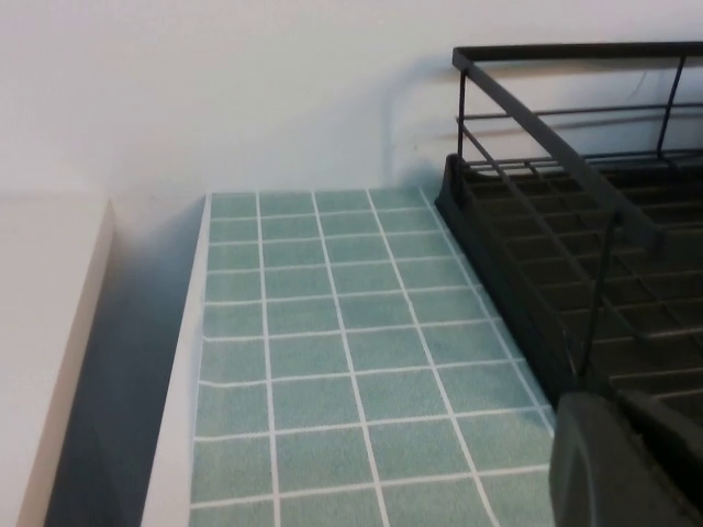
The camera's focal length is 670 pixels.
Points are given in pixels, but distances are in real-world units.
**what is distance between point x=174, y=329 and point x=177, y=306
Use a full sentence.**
Between point x=174, y=329 and point x=177, y=306, the distance is 2.9 cm.

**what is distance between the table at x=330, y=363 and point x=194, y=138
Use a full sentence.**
Between the table at x=330, y=363 and point x=194, y=138, the distance is 28.6 cm.

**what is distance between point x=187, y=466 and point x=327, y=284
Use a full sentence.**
Between point x=187, y=466 and point x=327, y=284, the distance is 18.6 cm.

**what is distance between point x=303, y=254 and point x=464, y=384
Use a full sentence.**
Between point x=303, y=254 and point x=464, y=384, the distance is 18.9 cm.

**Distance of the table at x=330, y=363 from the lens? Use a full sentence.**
The distance from the camera to the table at x=330, y=363 is 40.6 cm.

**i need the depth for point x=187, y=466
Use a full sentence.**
Point x=187, y=466 has a depth from the camera of 33.4 cm.

